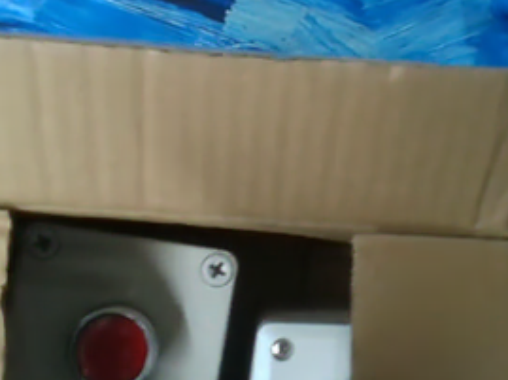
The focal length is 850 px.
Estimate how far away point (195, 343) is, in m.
0.297
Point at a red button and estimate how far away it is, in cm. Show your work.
Location: (114, 346)
Endpoints: (76, 351), (150, 351)
Size in the image = 150 − 76 = 74 px
Real size ≈ 2.4 cm
Distance = focal length × real size / size in the image = 850 × 2.4 / 74 = 27.6 cm
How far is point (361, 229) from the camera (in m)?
0.246
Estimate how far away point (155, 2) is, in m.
0.387
